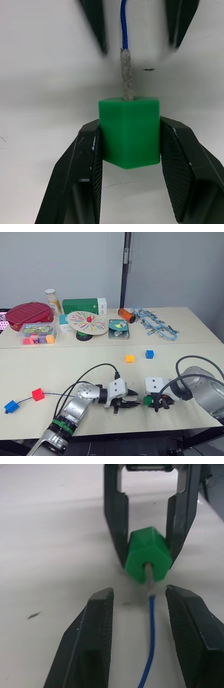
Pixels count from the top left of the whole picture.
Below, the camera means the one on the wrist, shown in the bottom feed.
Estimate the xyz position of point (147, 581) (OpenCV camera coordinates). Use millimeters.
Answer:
(22, 4, 114)

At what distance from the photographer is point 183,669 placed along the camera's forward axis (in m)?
0.072

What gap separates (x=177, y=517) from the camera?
0.110 meters

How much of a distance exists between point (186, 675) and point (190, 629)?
0.020 meters

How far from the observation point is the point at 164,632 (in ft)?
0.333

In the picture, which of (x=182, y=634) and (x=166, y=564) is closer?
(x=182, y=634)

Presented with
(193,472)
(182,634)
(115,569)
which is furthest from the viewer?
(115,569)

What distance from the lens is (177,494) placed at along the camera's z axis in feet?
0.350

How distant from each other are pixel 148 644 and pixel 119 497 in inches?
3.53

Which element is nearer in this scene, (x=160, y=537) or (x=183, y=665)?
(x=183, y=665)

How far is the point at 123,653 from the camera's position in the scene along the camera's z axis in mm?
97

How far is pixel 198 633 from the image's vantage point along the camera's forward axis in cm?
5.9

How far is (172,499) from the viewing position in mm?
112

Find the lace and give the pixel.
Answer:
(152, 632)

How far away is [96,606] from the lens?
7.5cm

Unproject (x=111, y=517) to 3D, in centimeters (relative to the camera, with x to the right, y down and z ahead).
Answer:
(0.0, -3.8, 12.0)
